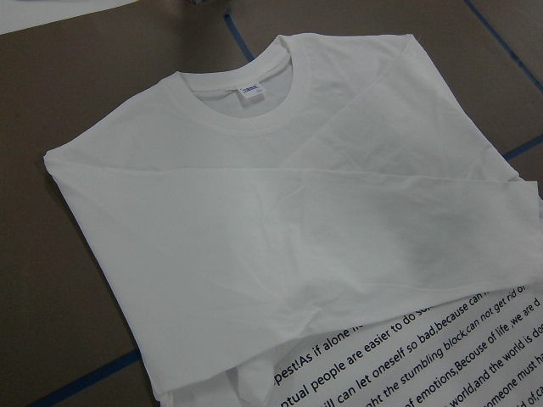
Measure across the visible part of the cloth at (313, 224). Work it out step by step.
Actual span: about 33.8 cm
Edges: (241, 67), (359, 325)
Apparent span = sqrt((359 - 241)^2 + (325 - 67)^2) = 284 px
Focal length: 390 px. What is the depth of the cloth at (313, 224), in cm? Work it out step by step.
Depth = focal length * actual span / apparent span = 390 * 33.8 / 284 = 46.4 cm
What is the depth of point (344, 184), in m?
0.462
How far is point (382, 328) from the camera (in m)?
0.402
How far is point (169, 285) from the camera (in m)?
0.381
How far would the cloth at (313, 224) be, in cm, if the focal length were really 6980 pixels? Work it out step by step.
Depth = focal length * actual span / apparent span = 6980 * 33.8 / 284 = 830.7 cm
